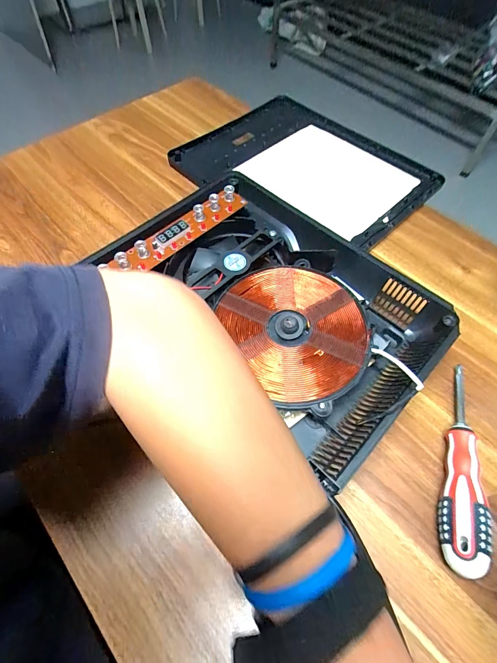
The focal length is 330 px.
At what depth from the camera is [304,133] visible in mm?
579

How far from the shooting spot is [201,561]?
0.897 feet

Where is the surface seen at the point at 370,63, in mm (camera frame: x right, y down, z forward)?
(744, -1633, 2021)

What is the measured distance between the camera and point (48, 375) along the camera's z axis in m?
0.156

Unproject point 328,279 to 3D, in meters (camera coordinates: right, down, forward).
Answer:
(0.087, -0.056, 0.359)

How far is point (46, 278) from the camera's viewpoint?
0.553 feet

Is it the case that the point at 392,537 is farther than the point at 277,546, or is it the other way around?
the point at 392,537

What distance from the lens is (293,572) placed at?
148 mm

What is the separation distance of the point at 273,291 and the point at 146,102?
531 mm

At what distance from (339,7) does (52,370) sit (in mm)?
2537

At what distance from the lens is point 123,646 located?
0.814ft

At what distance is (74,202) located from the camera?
48.6 centimetres

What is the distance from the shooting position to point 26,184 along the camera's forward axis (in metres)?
0.507

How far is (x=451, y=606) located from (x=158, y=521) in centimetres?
24.1

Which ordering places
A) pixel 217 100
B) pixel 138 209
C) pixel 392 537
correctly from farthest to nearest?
1. pixel 217 100
2. pixel 138 209
3. pixel 392 537

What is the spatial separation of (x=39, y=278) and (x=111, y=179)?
42.3 cm

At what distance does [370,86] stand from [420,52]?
441 millimetres

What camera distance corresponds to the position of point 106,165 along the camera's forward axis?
532 mm

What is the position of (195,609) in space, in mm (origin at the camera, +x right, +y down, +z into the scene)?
(-41, 215, 259)

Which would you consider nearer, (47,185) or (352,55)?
(47,185)

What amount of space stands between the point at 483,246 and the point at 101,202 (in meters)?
0.544

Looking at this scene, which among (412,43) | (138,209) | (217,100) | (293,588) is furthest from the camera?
(412,43)

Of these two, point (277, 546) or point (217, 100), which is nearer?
point (277, 546)
